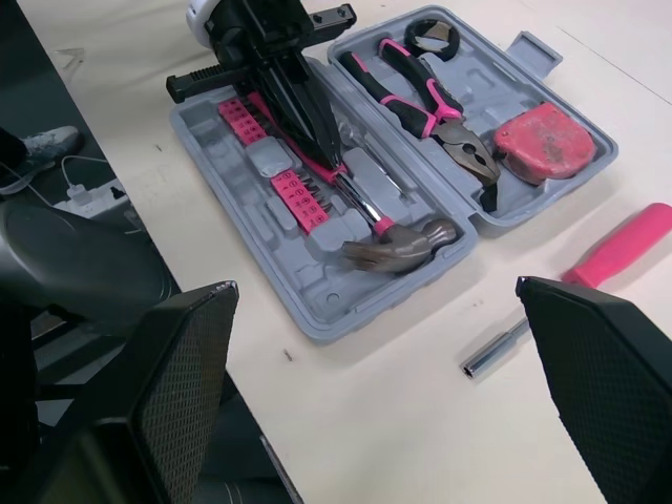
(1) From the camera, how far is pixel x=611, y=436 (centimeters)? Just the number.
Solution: 6.9
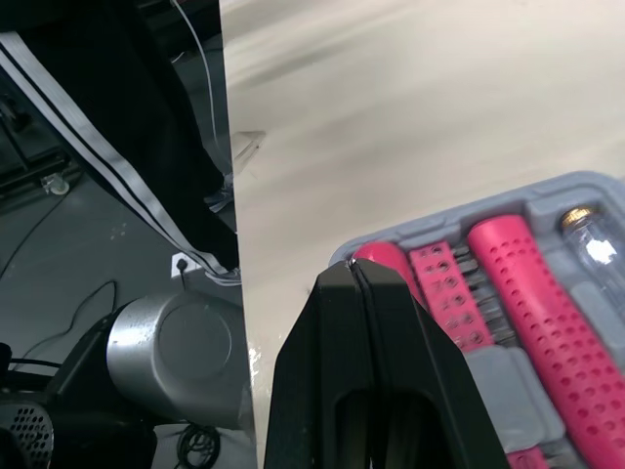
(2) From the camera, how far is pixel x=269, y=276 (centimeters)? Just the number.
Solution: 19.9
